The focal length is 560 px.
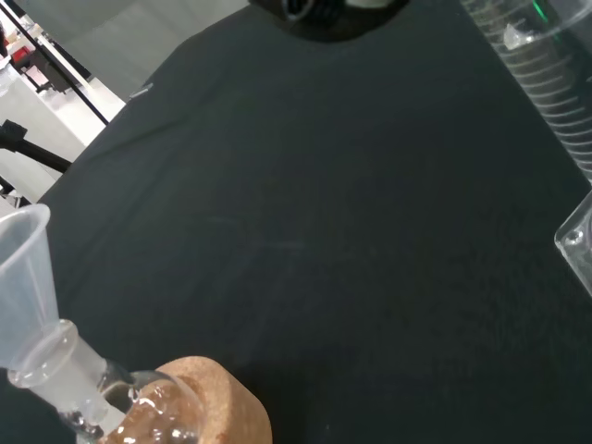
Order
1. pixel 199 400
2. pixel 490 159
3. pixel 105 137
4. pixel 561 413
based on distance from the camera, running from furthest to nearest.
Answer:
1. pixel 105 137
2. pixel 490 159
3. pixel 199 400
4. pixel 561 413

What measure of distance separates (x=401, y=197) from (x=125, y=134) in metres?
0.503

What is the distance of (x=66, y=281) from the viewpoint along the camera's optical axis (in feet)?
1.539

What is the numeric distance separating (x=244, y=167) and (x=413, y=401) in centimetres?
27.1

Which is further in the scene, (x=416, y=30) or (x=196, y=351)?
(x=416, y=30)

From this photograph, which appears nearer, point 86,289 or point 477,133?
point 477,133

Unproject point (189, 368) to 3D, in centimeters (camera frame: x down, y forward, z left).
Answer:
(6.2, 24.2, 4.7)

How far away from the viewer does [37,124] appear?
7.934 ft

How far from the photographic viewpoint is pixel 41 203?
0.687 metres

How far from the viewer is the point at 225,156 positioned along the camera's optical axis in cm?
47.9

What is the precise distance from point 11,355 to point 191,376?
78 mm

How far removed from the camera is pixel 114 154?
67.6cm

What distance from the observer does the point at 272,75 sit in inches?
22.39

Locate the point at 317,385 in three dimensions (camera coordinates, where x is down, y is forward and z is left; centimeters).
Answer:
(6.8, 23.8, -0.8)

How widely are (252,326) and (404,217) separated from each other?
9.5cm

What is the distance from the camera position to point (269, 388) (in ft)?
0.828

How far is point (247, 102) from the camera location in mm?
550
